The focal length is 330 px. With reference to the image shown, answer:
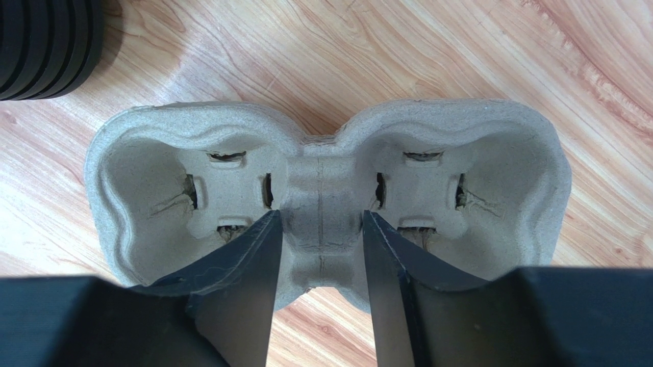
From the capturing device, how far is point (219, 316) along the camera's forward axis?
0.217 ft

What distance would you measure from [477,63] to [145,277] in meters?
0.216

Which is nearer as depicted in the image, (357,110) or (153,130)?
(153,130)

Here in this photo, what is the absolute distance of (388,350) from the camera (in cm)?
9.4

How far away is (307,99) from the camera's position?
7.85 inches

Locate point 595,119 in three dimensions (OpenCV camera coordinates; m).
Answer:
(0.163, -0.038, 0.195)

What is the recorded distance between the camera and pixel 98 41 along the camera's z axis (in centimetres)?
17.6

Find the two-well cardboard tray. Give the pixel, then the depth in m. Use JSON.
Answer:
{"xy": [490, 123], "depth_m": 0.135}

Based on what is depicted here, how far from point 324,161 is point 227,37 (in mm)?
107

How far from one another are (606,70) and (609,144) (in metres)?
0.045

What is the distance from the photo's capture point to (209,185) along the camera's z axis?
0.194m

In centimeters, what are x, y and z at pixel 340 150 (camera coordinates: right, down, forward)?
(0.8, -1.3, 14.0)

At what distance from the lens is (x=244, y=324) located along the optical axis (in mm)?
84

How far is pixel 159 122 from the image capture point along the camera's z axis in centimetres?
14.2

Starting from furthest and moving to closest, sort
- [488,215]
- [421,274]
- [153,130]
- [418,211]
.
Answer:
[418,211] > [488,215] > [153,130] > [421,274]

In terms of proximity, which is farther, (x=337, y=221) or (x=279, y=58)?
(x=279, y=58)

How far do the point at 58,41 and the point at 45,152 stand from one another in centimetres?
10.3

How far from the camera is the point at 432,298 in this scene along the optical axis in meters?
0.056
